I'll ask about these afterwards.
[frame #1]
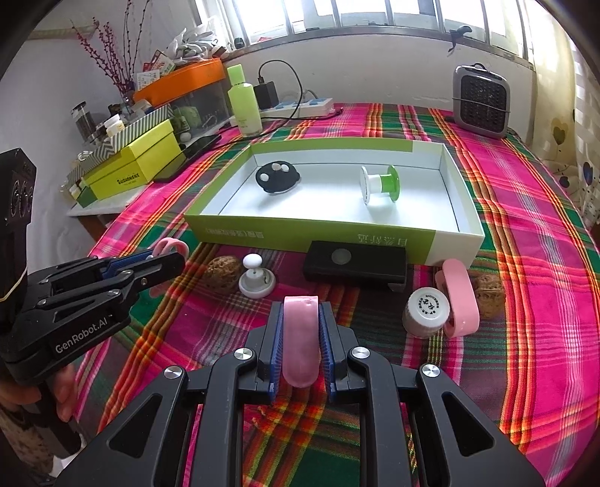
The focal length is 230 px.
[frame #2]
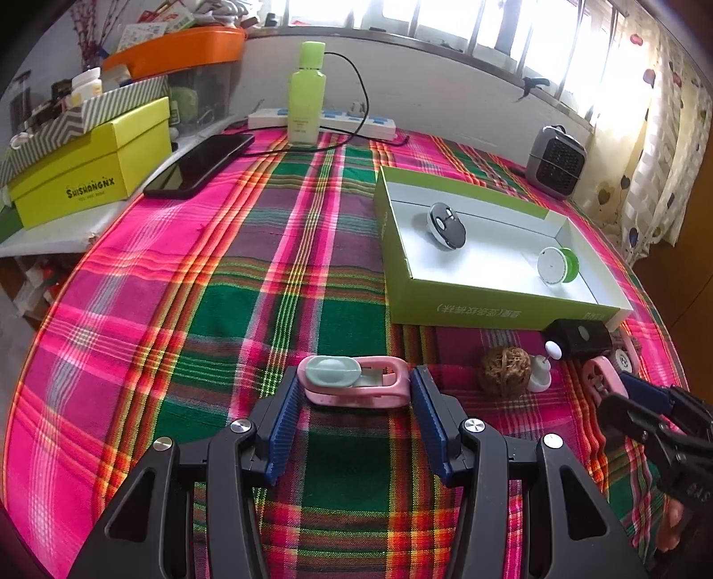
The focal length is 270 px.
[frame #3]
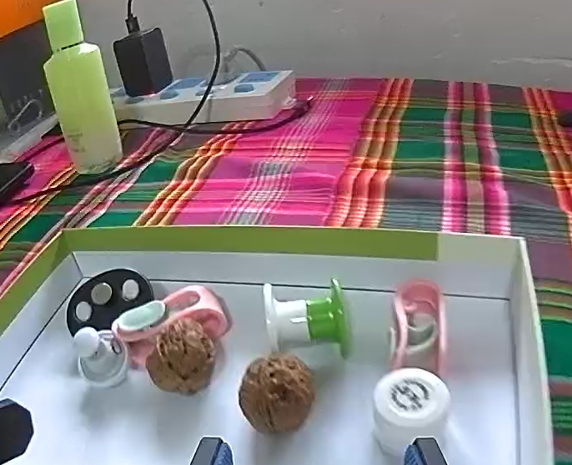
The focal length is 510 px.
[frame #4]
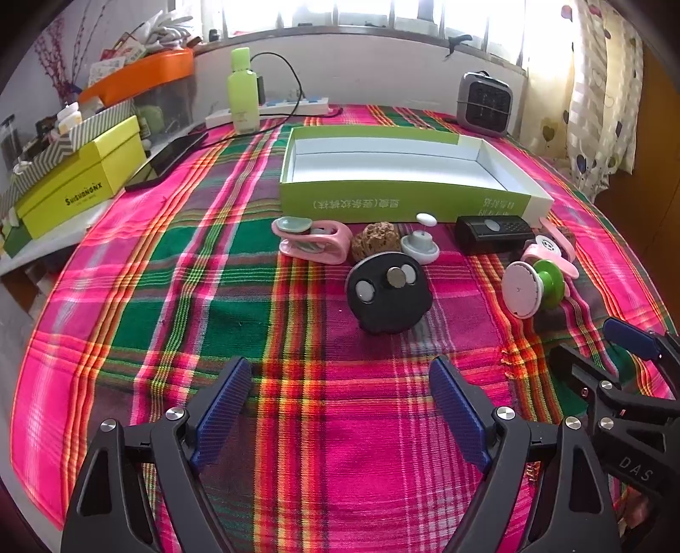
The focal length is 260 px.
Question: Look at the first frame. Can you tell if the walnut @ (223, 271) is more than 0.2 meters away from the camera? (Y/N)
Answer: N

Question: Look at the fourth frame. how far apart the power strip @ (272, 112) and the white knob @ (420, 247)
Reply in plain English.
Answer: That's roughly 0.440 meters.

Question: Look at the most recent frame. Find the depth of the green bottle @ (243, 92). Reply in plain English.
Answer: Looks like 0.302 meters.

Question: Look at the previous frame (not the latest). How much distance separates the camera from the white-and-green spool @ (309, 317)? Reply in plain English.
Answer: 0.198 meters or so.

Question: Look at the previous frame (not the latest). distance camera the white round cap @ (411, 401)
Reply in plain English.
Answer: The white round cap @ (411, 401) sits about 0.162 meters away.

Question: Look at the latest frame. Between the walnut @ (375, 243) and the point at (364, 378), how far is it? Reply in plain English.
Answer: About 0.071 meters.

